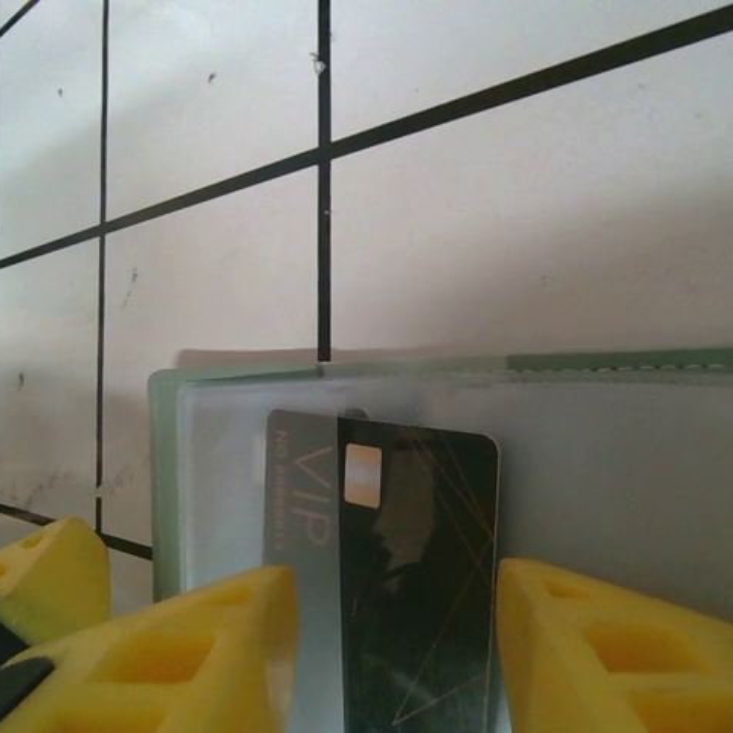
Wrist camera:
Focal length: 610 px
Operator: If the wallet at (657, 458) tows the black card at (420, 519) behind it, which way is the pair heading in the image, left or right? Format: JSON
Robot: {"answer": "right"}
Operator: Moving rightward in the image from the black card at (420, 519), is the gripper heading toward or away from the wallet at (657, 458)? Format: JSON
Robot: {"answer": "toward"}
